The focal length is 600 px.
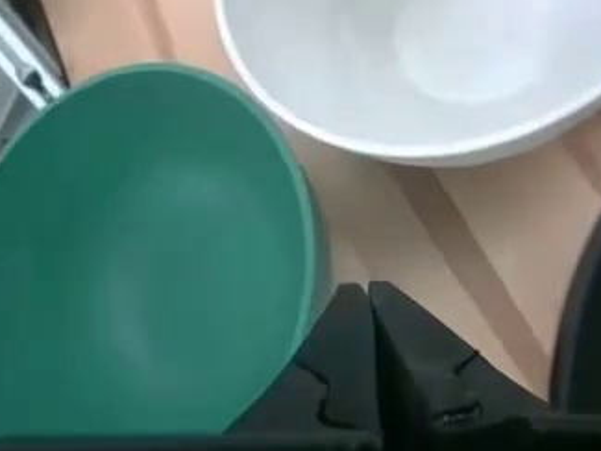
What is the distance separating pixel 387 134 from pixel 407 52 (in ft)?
0.183

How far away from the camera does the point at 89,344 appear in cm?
24.9

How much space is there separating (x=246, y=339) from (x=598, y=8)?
17.1cm

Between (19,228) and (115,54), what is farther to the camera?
(115,54)

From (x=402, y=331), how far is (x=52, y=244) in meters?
0.204

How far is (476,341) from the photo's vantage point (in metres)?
0.218

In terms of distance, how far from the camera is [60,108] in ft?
0.758

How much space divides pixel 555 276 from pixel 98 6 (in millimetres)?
284

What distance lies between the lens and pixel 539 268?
0.215m

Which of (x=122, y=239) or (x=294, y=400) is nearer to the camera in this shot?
(x=294, y=400)

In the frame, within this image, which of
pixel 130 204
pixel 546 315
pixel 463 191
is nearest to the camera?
pixel 546 315

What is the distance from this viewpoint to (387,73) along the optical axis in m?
0.231

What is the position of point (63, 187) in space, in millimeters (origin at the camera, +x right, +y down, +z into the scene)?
(-98, -16, 248)

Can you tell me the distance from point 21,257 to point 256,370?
0.107m

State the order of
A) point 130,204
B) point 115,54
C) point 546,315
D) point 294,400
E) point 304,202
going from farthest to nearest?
point 115,54 → point 130,204 → point 546,315 → point 304,202 → point 294,400

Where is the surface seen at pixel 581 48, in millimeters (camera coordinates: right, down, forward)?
(94, -59, 198)

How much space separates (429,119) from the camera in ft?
0.707

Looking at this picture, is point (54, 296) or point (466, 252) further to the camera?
point (54, 296)

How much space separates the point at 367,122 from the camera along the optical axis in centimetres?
20.0

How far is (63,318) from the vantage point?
0.814ft

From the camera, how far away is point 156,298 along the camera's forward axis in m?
0.256

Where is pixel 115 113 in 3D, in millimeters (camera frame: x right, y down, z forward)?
(-72, -44, 232)
